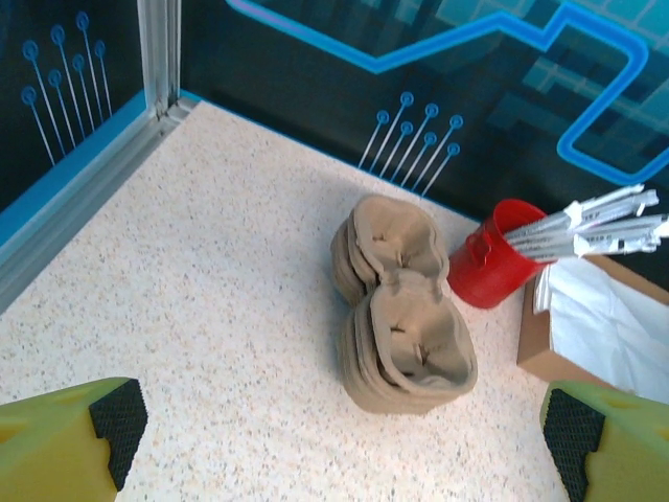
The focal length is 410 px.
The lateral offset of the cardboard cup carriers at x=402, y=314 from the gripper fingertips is 6.1 centimeters right.
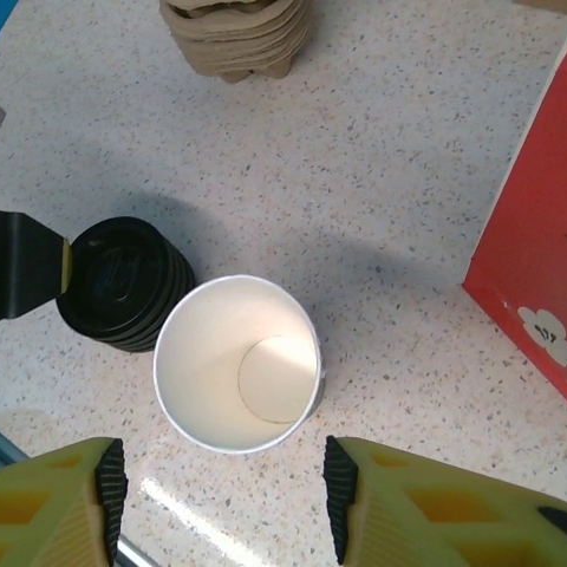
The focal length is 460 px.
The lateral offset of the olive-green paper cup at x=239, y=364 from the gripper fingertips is 1.4 centimeters right.
